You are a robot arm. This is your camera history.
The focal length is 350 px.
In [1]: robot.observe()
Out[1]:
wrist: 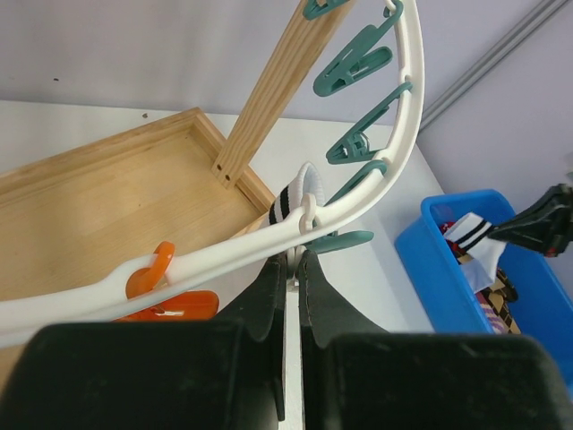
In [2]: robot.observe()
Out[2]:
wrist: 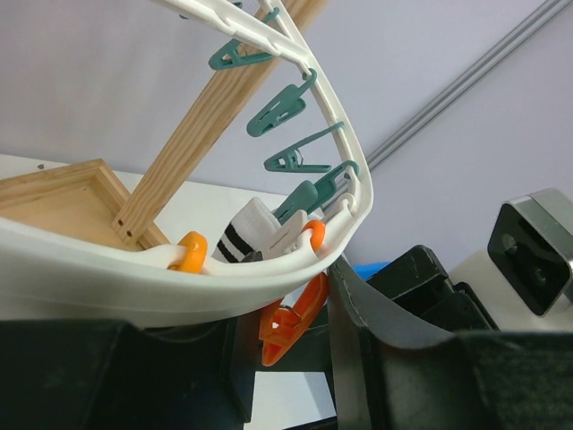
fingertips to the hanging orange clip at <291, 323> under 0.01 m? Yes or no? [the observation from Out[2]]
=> no
